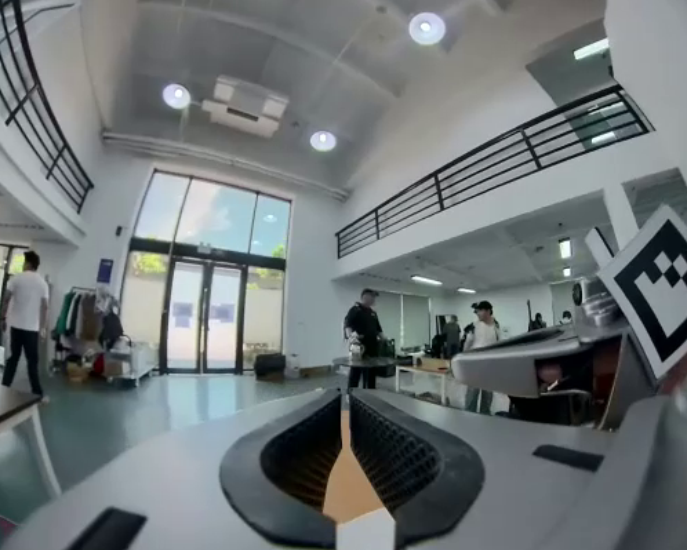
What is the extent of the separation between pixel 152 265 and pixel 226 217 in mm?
1801

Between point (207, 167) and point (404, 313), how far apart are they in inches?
254.55

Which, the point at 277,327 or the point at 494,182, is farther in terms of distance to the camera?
the point at 277,327

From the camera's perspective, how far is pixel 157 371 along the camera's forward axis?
2.80 metres

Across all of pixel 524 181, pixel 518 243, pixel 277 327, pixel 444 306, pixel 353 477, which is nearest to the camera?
pixel 353 477

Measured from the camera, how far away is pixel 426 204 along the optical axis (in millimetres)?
3191

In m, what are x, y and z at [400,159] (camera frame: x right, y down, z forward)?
(1.097, -2.261, 3.712)

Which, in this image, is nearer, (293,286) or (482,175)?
(482,175)

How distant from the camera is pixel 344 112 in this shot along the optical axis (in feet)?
12.70

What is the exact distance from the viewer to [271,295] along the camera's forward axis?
4.39 m

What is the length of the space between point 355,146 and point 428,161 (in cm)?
235.7

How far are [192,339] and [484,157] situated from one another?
5.67 metres

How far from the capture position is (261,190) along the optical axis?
4.62 metres

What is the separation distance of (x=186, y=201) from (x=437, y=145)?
16.099 feet

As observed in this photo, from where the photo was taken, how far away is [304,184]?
15.877ft

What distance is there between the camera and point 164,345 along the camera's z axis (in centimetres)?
302.2

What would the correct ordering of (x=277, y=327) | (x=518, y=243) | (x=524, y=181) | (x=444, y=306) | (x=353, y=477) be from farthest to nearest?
(x=444, y=306) > (x=277, y=327) > (x=518, y=243) > (x=524, y=181) > (x=353, y=477)

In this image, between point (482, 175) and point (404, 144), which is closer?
point (482, 175)

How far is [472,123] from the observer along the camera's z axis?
249.5 centimetres

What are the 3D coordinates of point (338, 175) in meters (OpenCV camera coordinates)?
(-0.133, -2.689, 5.371)

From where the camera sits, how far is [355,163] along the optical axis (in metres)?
4.83

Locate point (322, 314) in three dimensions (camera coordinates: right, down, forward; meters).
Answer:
(-0.491, 0.914, 4.683)

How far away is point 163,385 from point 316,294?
3.43m
